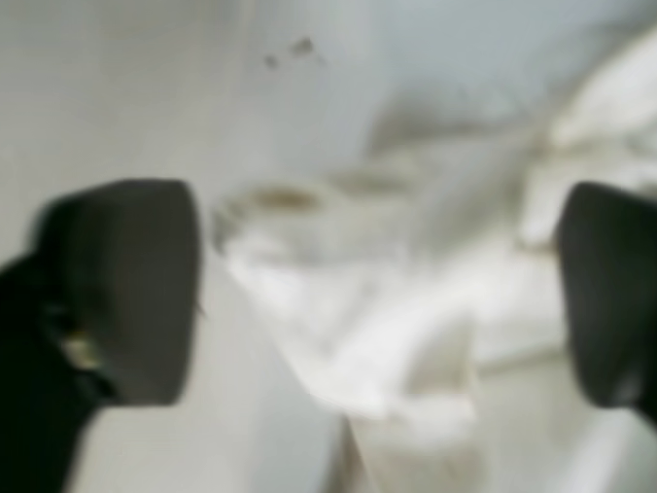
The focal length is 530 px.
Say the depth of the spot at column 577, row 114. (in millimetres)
193 mm
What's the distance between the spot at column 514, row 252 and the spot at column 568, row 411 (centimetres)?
5.8 cm
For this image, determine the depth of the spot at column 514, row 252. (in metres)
0.186 m
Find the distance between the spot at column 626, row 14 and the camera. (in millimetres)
194 mm
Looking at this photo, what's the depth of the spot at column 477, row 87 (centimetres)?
20.8 cm
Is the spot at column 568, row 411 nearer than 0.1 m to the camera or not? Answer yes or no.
No
